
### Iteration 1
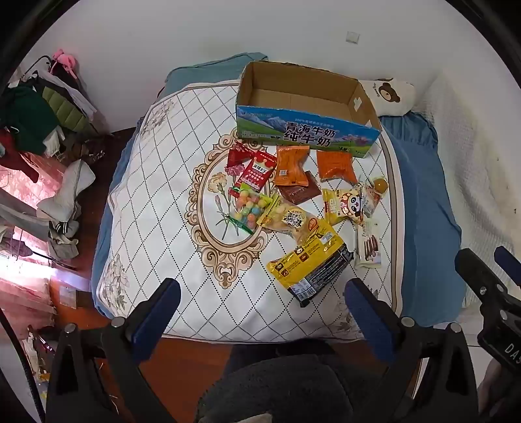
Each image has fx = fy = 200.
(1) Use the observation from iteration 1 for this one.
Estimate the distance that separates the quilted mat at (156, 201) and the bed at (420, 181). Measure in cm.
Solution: ~114.4 cm.

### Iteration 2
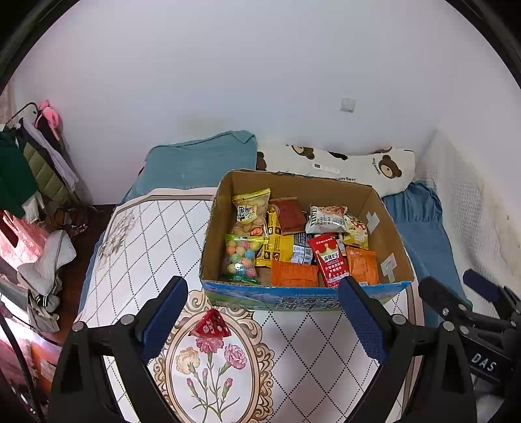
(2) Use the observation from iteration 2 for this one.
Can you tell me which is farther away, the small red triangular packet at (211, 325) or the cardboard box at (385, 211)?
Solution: The cardboard box.
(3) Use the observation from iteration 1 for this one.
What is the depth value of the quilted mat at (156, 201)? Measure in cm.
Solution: ~39.1 cm.
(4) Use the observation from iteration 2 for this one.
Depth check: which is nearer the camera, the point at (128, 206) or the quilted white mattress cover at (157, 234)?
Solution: The quilted white mattress cover at (157, 234).
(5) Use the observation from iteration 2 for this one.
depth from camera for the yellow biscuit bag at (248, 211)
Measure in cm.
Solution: ~41.2 cm.
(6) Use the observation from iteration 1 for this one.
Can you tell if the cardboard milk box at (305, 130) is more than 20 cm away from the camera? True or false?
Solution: True.
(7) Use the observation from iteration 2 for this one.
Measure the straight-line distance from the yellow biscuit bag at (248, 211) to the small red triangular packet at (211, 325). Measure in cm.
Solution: ~23.5 cm.
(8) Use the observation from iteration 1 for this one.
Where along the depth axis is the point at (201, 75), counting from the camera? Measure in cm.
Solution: ~103.6 cm.
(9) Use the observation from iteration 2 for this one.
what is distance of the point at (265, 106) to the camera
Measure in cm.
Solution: ~100.2 cm.
